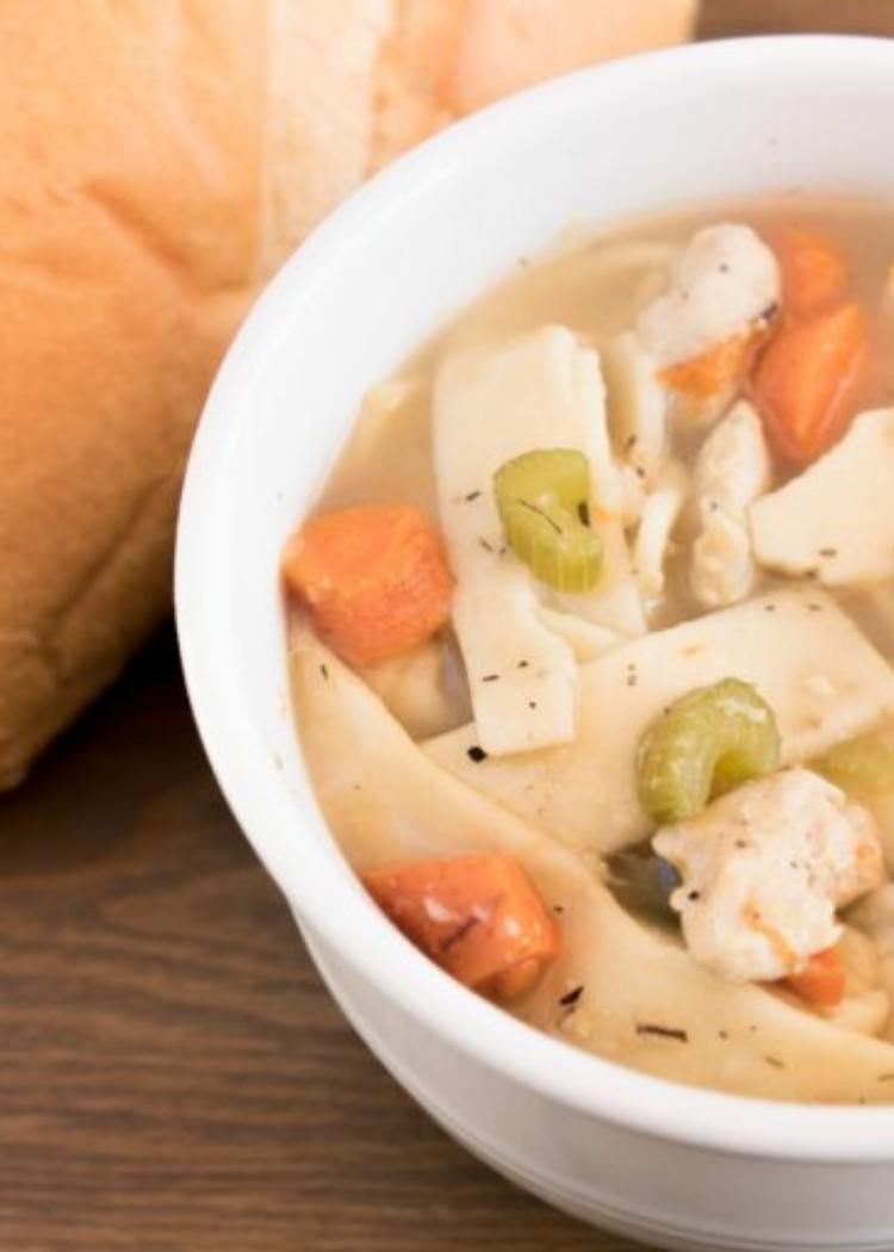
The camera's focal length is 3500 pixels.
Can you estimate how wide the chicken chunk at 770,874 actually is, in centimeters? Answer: Close to 2.2 cm.
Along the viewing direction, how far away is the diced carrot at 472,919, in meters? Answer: 0.414 m from the camera.
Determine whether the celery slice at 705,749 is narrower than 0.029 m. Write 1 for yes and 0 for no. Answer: 1
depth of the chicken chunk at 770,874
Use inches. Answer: Somewhere near 16.3 in.
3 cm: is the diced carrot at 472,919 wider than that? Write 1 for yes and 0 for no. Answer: 0
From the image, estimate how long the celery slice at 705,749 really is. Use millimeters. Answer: Around 19 mm long.
